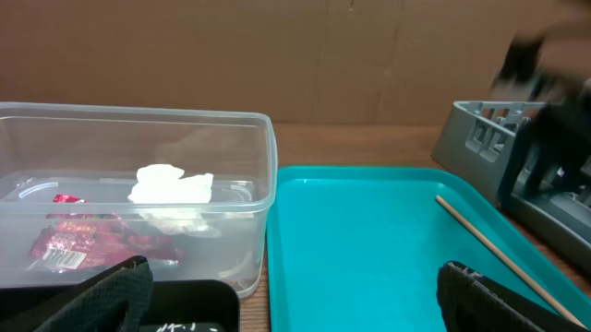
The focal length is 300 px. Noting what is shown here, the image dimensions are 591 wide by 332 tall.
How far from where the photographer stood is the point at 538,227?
37.9 centimetres

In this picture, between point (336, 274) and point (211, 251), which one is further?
point (336, 274)

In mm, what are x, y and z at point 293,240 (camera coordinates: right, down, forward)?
(-4, 81, 336)

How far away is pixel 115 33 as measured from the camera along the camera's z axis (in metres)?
0.502

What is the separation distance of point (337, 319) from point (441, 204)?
0.793ft

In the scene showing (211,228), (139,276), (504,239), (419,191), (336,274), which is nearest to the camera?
(139,276)

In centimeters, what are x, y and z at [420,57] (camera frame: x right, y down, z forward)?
(25.0, -22.1, 60.0)

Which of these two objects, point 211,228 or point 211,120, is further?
point 211,120

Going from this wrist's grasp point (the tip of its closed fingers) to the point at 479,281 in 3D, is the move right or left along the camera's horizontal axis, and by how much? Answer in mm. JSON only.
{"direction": "right", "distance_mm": 49}

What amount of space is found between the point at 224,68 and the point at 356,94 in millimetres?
267

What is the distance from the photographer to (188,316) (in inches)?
9.42

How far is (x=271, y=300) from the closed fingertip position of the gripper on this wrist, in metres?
0.180

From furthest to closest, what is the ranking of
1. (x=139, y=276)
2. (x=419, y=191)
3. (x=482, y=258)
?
1. (x=419, y=191)
2. (x=482, y=258)
3. (x=139, y=276)

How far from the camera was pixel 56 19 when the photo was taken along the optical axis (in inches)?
18.96

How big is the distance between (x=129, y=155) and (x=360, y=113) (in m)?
0.448

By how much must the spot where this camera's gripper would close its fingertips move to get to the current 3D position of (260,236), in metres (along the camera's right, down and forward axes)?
(-0.027, 0.021, 0.144)

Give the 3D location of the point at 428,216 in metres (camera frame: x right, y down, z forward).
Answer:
(0.173, 0.064, 0.392)

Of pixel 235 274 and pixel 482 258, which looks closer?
pixel 235 274

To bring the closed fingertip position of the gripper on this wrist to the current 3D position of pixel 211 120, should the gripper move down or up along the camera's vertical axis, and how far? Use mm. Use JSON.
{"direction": "up", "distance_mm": 90}

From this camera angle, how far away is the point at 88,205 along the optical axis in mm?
202

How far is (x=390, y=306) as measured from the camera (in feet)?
0.898

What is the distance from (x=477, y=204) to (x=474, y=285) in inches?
15.46

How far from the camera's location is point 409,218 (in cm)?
38.5

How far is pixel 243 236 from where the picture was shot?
0.235 metres

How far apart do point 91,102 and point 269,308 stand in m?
0.526

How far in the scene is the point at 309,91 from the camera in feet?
1.968

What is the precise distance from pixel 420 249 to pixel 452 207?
102 millimetres
